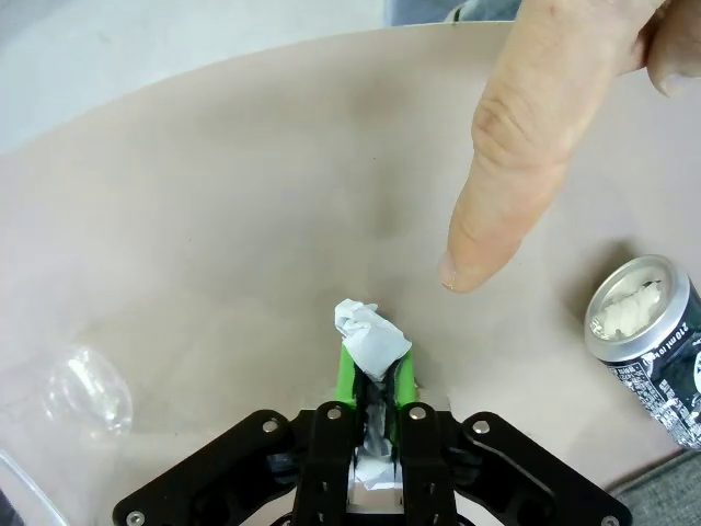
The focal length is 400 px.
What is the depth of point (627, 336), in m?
0.121
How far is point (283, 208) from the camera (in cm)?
14.7
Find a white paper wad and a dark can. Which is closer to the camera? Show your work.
White paper wad: pixel (371, 336), depth ≈ 13.8 cm
Dark can: pixel (646, 343), depth ≈ 11.1 cm
Comparison: 11.1 < 13.8
Closer: dark can
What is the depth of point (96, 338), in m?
0.163
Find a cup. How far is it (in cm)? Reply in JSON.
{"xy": [77, 398], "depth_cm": 17.3}
